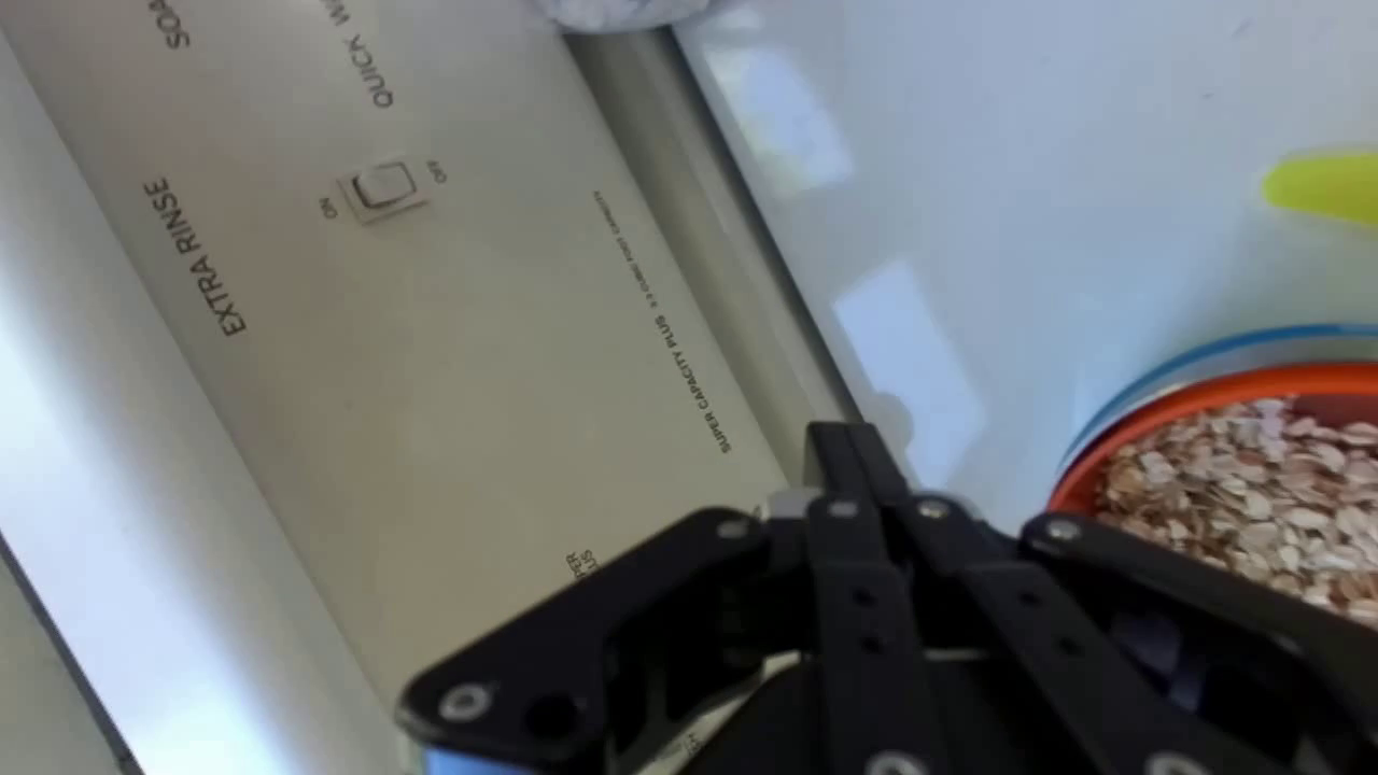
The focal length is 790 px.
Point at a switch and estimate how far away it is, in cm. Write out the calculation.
Pixel: (384, 184)
Edges: (357, 195), (410, 177)
Span in pixels = sqrt((410 - 357)**2 + (195 - 177)**2) = 56 px
Physical span ~ 1.6 cm
Depth = focal length * physical span / span in pixels = 790 * 1.6 / 56 = 22.6 cm
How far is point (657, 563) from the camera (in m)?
0.111
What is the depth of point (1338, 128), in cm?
20.5
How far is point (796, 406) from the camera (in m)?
0.296
